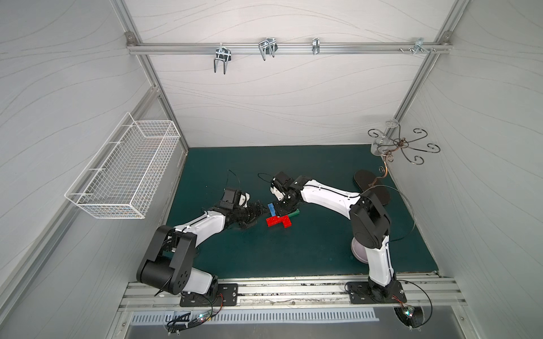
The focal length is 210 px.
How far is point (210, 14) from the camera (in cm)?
75.7
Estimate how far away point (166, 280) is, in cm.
42.7
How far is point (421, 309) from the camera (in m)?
0.73
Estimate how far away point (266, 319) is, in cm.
71.3
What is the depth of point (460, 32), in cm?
77.0
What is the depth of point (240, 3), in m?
0.73
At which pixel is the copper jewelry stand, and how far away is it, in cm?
(375, 188), 104.0 cm
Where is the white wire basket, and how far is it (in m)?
(124, 176), 0.703 m
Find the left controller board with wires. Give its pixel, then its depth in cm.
(175, 323), 69.5 cm
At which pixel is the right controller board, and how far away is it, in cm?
(412, 317), 73.6 cm
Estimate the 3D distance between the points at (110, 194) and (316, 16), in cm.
93.4
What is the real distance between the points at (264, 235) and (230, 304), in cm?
27.3
